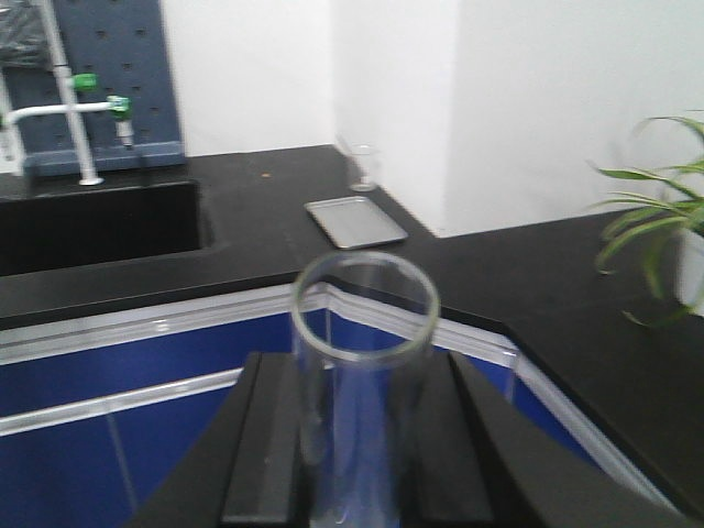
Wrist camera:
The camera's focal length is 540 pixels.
**What's the depth of point (x=491, y=64) in this frame in centimeters?**
95.6

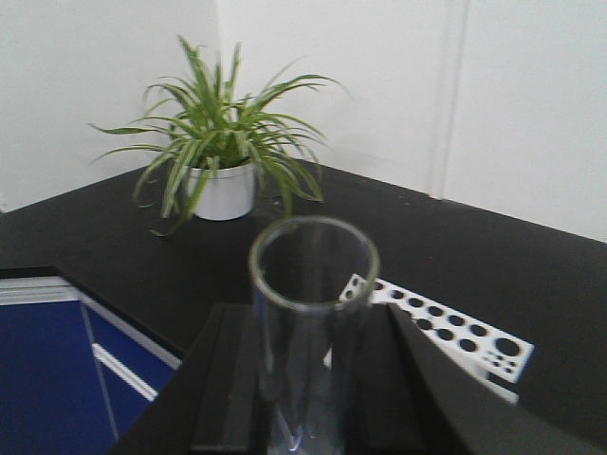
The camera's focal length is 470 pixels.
**What's the depth of point (x=505, y=248) in this frame in centimeters?**
93.2

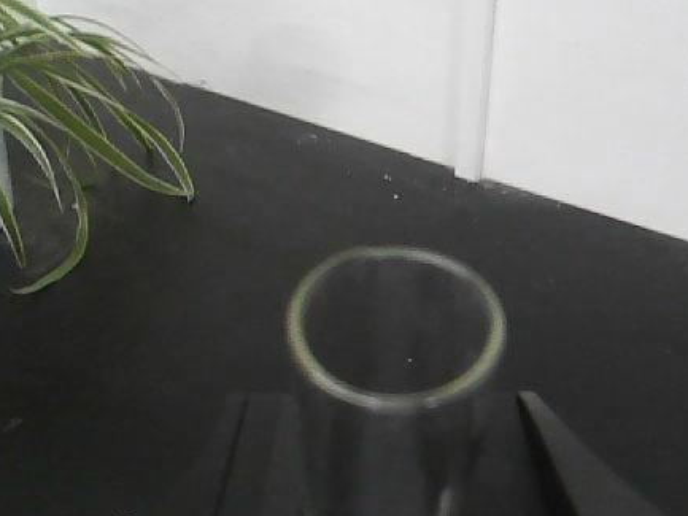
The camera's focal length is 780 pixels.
**What's the depth of point (x=154, y=254) in this frame in centimeters?**
70.6

